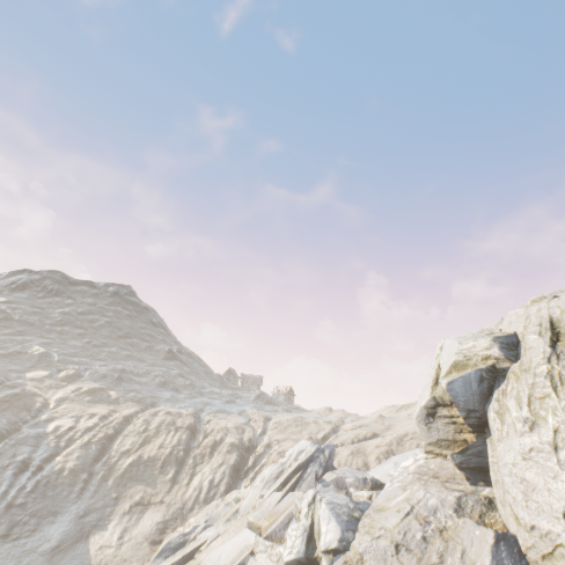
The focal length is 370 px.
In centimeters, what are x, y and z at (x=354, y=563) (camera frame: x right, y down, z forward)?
(381, 1533, 2080)

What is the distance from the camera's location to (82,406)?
51.2 m

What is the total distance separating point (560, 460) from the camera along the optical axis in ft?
52.9

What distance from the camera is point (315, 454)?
3191 centimetres

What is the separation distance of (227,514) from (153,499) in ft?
27.9

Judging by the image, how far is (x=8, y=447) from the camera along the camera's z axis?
121 feet

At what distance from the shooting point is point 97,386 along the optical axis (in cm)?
5957

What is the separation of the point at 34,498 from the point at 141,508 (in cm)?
954

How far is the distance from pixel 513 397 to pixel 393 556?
10333mm

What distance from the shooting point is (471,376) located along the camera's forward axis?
2302 cm

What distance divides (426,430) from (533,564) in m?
9.87

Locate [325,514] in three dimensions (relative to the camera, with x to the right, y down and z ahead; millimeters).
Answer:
(2588, 14685, 23888)

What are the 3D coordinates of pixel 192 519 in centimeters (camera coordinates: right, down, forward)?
(-842, 2178, 3374)

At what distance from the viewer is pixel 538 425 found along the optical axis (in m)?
17.9

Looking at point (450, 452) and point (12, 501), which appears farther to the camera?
point (12, 501)

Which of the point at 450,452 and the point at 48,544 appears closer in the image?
the point at 450,452

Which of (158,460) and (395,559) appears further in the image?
(158,460)

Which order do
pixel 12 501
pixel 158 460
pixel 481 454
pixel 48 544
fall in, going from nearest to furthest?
pixel 481 454, pixel 48 544, pixel 12 501, pixel 158 460

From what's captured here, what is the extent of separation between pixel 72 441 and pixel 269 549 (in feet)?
94.8

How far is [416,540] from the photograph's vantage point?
20235mm

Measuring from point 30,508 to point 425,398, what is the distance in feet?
112

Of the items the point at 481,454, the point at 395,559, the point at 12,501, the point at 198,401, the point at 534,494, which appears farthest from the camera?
the point at 198,401

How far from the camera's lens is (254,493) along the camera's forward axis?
109ft
